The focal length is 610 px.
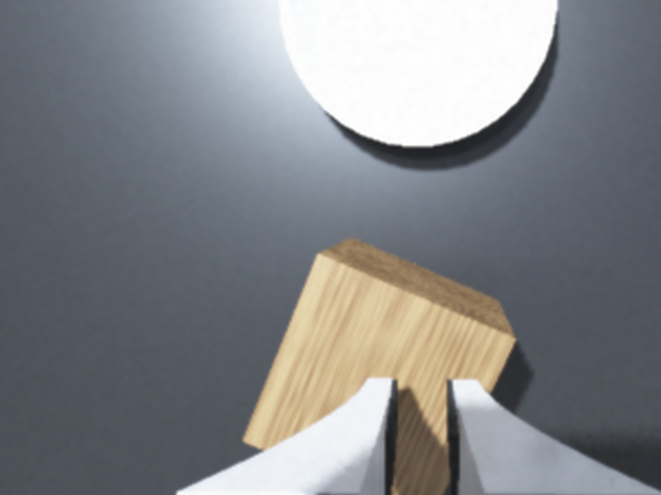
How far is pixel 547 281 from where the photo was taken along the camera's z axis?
0.666 ft

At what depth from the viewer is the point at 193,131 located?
0.22m

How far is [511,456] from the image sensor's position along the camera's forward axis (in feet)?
0.27

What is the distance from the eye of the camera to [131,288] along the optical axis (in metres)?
0.23

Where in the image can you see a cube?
(383, 343)

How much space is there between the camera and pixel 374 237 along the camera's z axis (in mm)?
213

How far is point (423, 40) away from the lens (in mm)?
200

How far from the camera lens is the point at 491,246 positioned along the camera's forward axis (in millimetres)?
206

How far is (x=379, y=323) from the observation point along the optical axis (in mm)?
159
